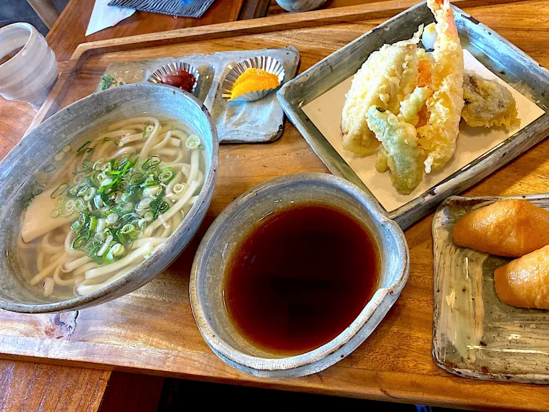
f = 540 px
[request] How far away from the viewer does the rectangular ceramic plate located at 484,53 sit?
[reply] About 15.7 inches
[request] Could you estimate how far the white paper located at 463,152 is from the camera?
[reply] About 14.0 inches
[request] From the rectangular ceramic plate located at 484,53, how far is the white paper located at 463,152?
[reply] About 3.6 inches
